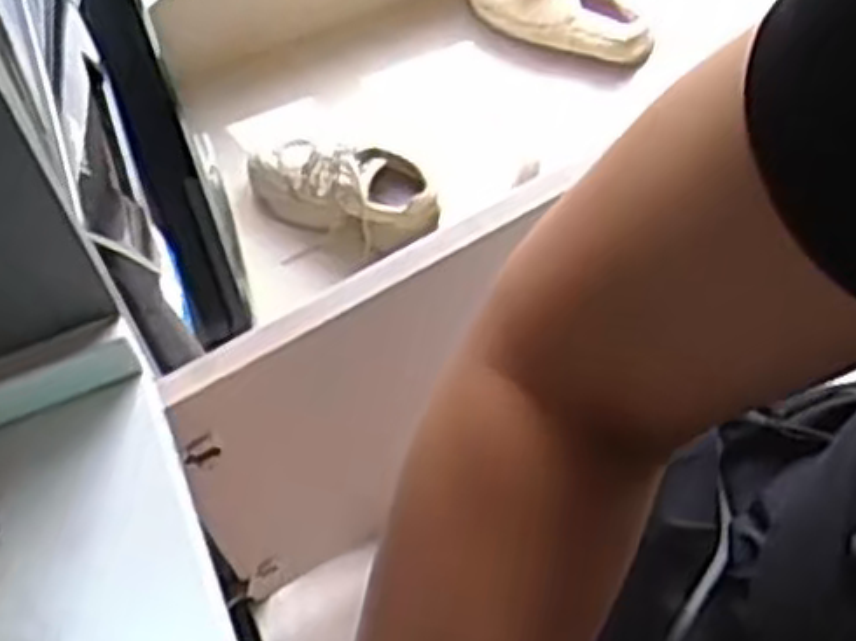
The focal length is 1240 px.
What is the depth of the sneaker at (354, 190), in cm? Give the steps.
Edges: (249, 156), (439, 221)
True span parallel to the image plane ≈ 25.2 cm
Apparent span = √((439 − 249)² + (221 − 156)²) = 201 px
Depth = focal length × true span / apparent span = 1240 × 25.2 / 201 = 155.5 cm
